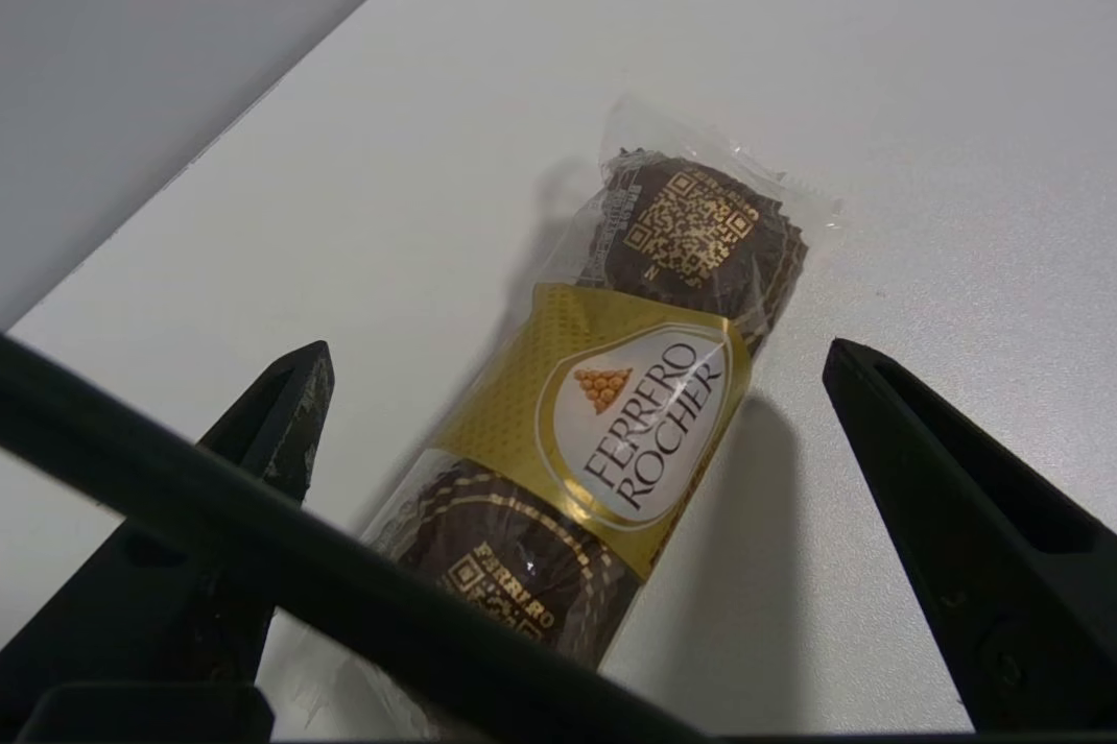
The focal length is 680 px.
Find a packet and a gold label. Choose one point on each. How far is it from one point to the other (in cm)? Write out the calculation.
Packet: pixel (531, 512), depth ≈ 10.3 cm
Gold label: pixel (596, 410), depth ≈ 10.7 cm
Difference in the image plane ≈ 1.8 cm
Depth difference = 10.7 - 10.3 = 0.4 cm
Total distance = √(difference in the image plane² + depth difference²) = √(1.8² + 0.4²) = 1.8 cm
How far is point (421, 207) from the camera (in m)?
0.168
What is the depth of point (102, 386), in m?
0.155
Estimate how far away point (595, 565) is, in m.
0.103
